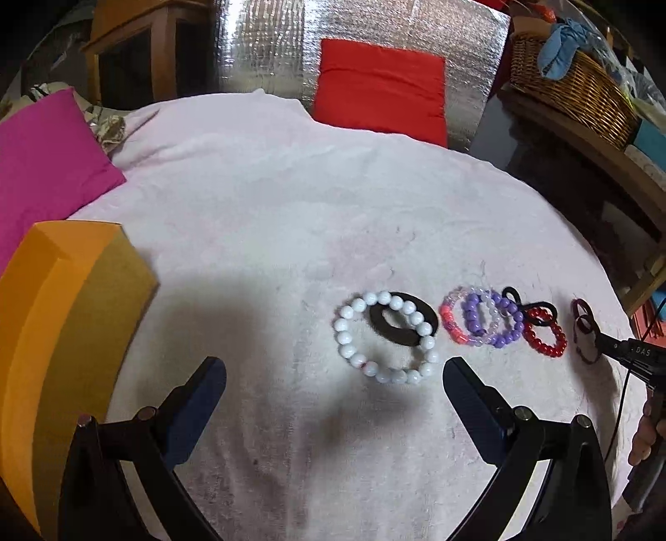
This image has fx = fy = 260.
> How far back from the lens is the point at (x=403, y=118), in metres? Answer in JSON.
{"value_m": 0.568}
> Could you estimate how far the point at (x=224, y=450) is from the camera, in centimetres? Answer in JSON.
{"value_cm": 11.2}
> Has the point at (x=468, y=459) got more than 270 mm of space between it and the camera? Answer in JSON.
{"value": false}
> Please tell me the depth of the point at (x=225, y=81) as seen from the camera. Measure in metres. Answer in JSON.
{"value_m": 0.641}
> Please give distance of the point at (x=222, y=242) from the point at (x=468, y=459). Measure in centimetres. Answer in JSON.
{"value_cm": 25.6}
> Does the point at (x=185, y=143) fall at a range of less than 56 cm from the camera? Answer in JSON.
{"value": true}
